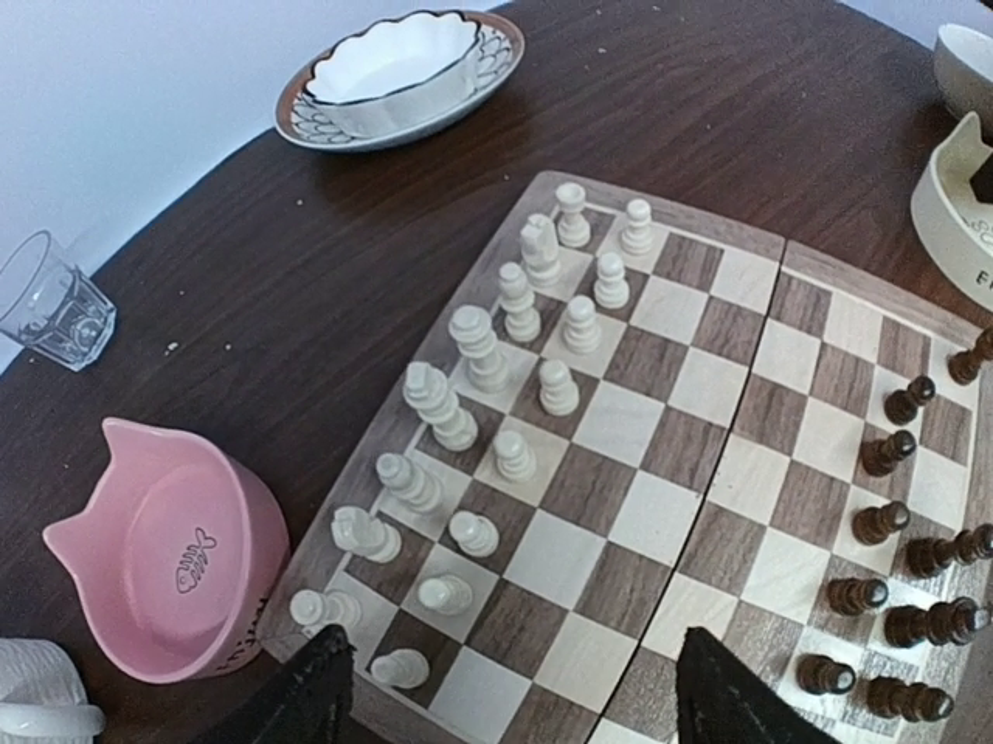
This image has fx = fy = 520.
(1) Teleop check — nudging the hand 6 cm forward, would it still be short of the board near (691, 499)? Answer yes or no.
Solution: Yes.
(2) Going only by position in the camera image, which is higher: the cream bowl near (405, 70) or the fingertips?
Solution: The cream bowl near (405, 70).
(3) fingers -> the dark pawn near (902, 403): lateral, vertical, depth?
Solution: Right by 17 cm, then up by 0 cm, then forward by 10 cm.
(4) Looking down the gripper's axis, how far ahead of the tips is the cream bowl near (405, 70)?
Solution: 39 cm.
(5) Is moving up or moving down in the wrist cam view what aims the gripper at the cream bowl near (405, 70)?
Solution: Up.
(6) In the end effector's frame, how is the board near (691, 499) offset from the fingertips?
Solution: Right by 7 cm, then down by 3 cm, then forward by 9 cm.
